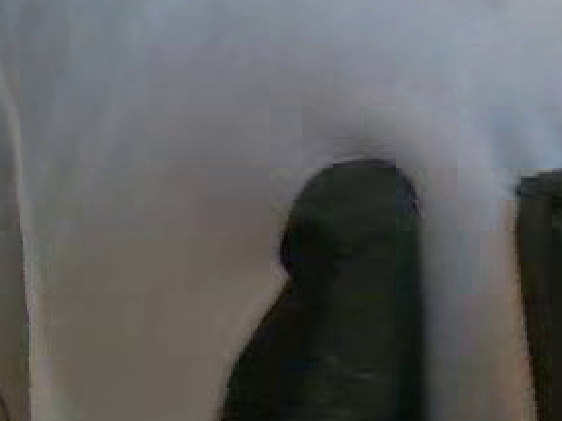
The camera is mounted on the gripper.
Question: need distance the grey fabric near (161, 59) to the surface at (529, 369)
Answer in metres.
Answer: approximately 0.086m

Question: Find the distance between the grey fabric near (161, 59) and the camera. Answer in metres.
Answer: approximately 0.139m

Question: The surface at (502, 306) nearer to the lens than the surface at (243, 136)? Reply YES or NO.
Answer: YES

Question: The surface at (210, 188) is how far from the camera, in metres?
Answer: approximately 0.125m

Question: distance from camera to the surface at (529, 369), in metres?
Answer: approximately 0.079m

